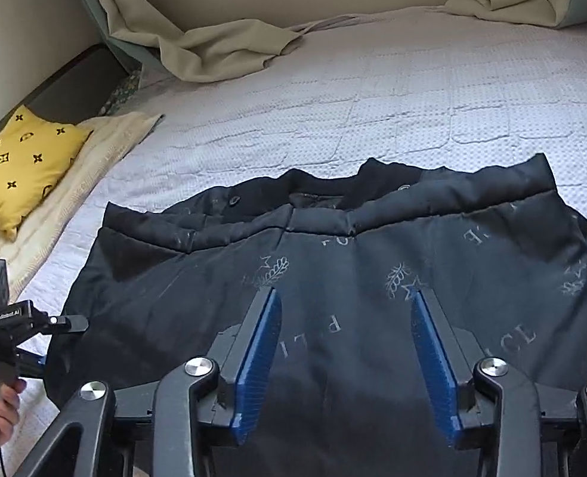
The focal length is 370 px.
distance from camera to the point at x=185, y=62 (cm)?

That's 83 centimeters.

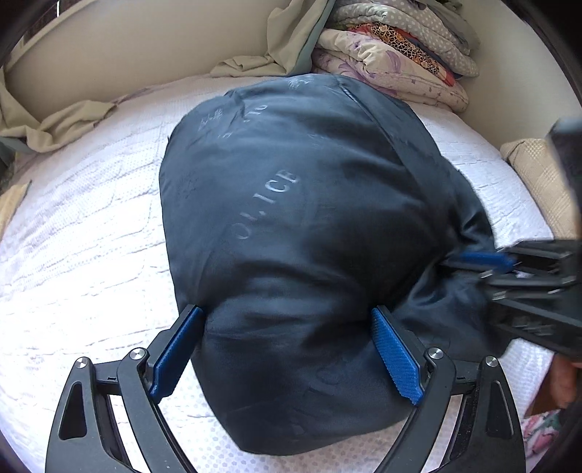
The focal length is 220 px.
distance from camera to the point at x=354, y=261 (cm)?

That's 11 centimeters.

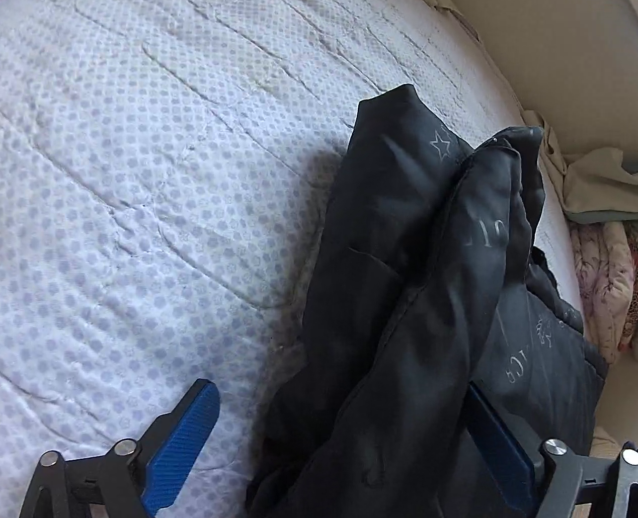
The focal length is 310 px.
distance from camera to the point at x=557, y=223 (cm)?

That's 55 centimeters.

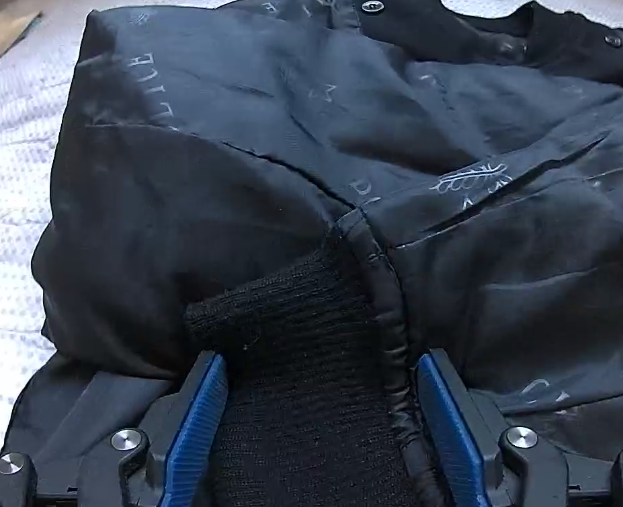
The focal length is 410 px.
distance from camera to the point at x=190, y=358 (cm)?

That's 11 centimeters.

